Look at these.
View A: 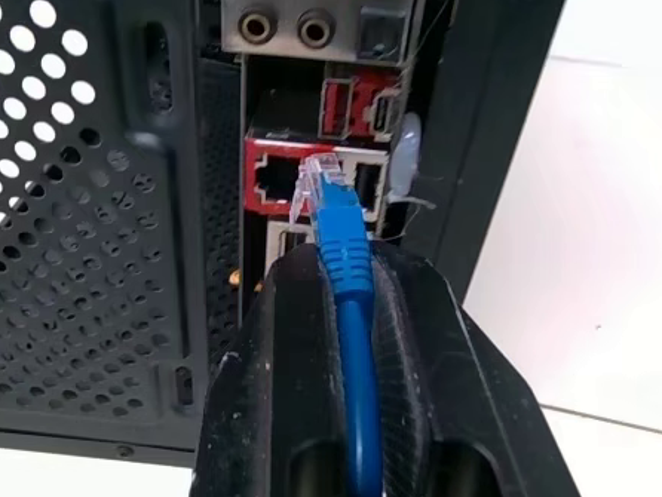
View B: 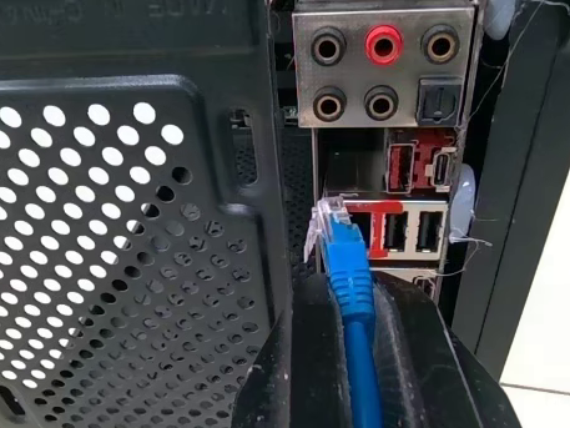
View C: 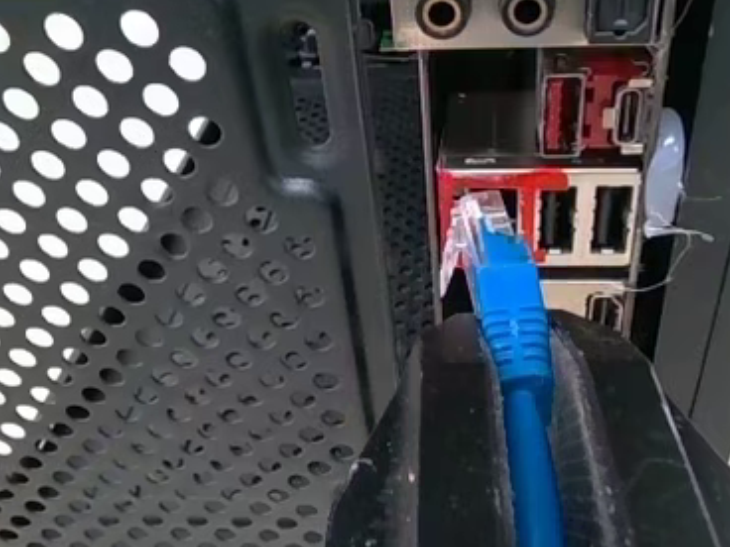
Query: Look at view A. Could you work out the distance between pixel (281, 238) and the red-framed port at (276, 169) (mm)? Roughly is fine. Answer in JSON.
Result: {"answer_mm": 19}
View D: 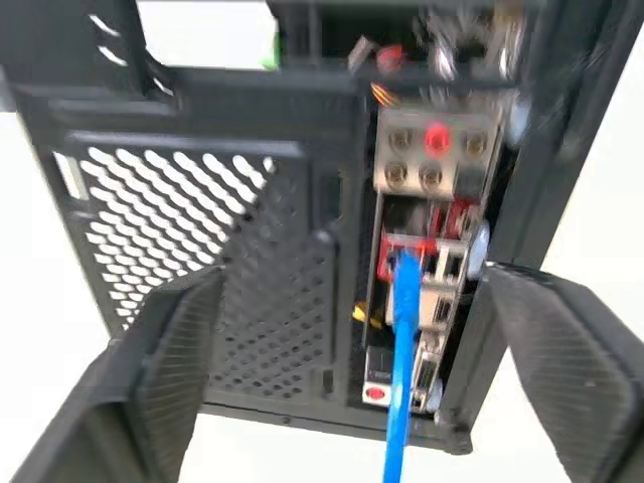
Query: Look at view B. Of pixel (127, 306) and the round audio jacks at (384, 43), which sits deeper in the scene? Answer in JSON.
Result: {"answer": "pixel (127, 306)"}
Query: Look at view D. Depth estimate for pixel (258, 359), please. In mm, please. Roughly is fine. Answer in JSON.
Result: {"answer_mm": 198}
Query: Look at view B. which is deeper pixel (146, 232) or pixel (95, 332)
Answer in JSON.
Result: {"answer": "pixel (95, 332)"}
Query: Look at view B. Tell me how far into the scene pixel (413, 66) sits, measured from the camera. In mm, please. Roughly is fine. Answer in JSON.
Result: {"answer_mm": 107}
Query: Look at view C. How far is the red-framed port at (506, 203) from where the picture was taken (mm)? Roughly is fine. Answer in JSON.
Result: {"answer_mm": 127}
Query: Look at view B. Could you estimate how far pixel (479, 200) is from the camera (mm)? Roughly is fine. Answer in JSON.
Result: {"answer_mm": 123}
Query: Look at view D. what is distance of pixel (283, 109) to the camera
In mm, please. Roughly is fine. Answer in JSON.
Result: {"answer_mm": 127}
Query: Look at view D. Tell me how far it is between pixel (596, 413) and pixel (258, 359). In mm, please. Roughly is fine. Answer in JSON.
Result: {"answer_mm": 157}
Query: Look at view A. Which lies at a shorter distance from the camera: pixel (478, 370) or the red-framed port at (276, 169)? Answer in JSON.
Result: {"answer": "pixel (478, 370)"}
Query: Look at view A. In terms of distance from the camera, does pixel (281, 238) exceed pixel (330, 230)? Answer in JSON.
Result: {"answer": true}
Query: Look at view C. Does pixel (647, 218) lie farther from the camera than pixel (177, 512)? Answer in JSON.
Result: {"answer": false}
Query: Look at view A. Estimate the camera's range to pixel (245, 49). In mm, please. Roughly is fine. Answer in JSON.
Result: {"answer_mm": 114}
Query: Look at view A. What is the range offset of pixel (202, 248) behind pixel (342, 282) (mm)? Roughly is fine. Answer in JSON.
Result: {"answer_mm": 62}
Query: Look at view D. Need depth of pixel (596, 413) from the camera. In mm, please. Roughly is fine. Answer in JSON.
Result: {"answer_mm": 63}
